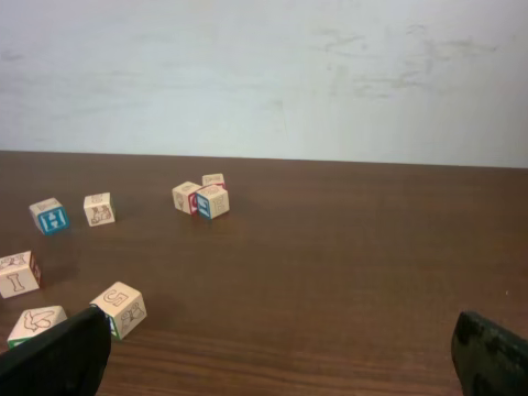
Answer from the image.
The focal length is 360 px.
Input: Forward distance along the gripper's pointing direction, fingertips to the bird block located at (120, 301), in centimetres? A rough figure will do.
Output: 16
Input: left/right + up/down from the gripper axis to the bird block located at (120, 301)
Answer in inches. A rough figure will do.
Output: 5 left; 5 down
